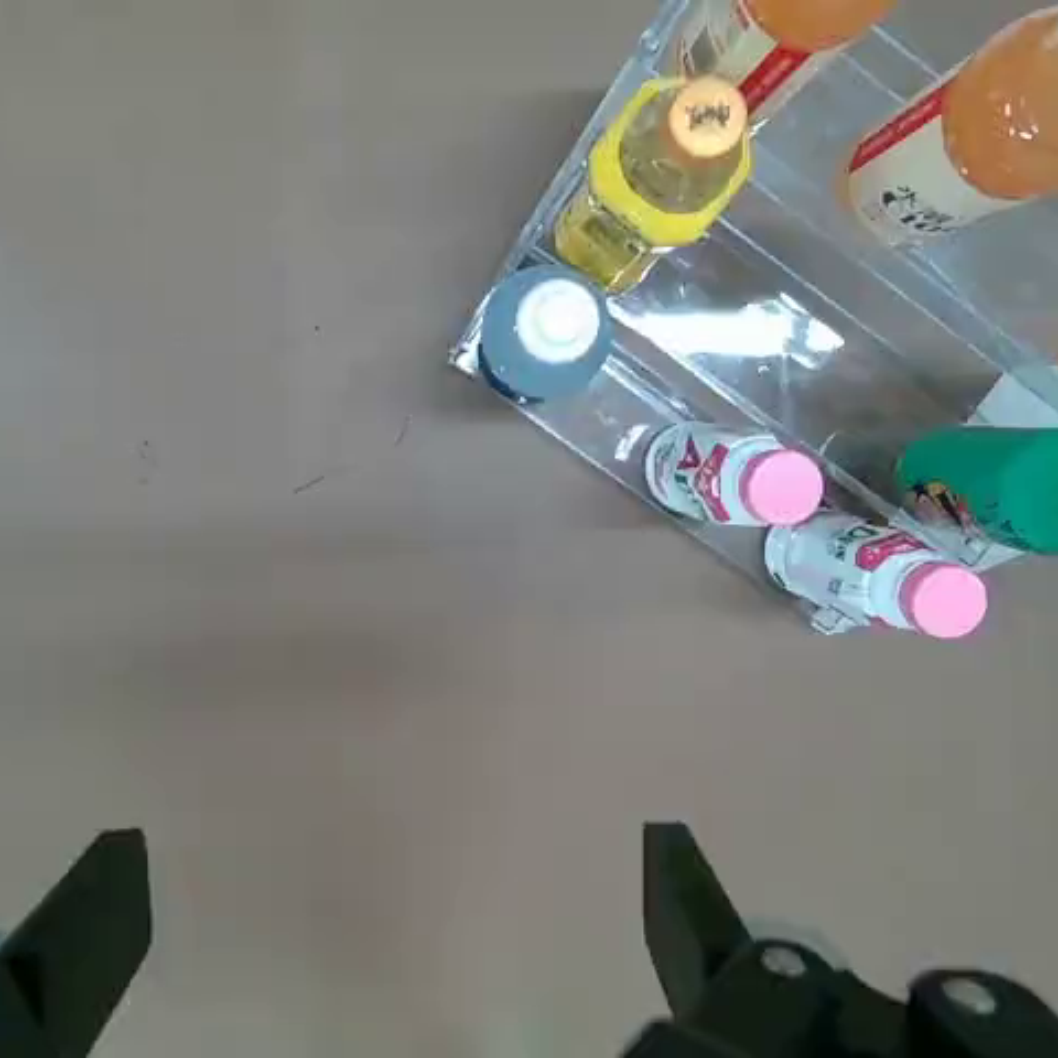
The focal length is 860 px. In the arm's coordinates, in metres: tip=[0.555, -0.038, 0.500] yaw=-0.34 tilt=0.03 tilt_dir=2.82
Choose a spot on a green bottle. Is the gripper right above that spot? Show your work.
Green bottle: pixel (1043, 490)
Going straight down, the gripper lands at: (458, 528)
Gap right in the picture ≈ 0.291 m
Gap up in the picture ≈ 0.042 m
Picture right, in the arm's axes = (cos(yaw), sin(yaw)) = (cos(-0.34), sin(-0.34)) = (0.943, -0.333)
Picture up, in the arm's axes = (-sin(yaw), cos(yaw)) = (0.333, 0.943)
Move = gap right * picture right + gap up * picture up = 0.291 * (0.943, -0.333) + 0.042 * (0.333, 0.943) = (0.288, -0.057) m
Target = tip + move = (0.555, -0.038) + (0.288, -0.057) = (0.843, -0.095) m
Length of the move = sqrt(0.288^2 + (-0.057)^2) = 0.294 m
Lined up (within 0.02 m)? 0.294 >= 0.02, so no
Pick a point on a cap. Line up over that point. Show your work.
Cap: pixel (940, 596)
Going straight down, the gripper lands at: (458, 528)
Gap right in the picture ≈ 0.258 m
Gap up in the picture ≈ -0.016 m
Picture right, in the arm's axes = (cos(yaw), sin(yaw)) = (cos(-0.34), sin(-0.34)) = (0.943, -0.333)
Picture up, in the arm's axes = (-sin(yaw), cos(yaw)) = (0.333, 0.943)
Move = gap right * picture right + gap up * picture up = 0.258 * (0.943, -0.333) + (-0.016) * (0.333, 0.943) = (0.238, -0.101) m
Target = tip + move = (0.555, -0.038) + (0.238, -0.101) = (0.793, -0.139) m
Length of the move = sqrt(0.238^2 + (-0.101)^2) = 0.259 m
Lined up before the move (within 0.02 m)? 0.259 >= 0.02, so no
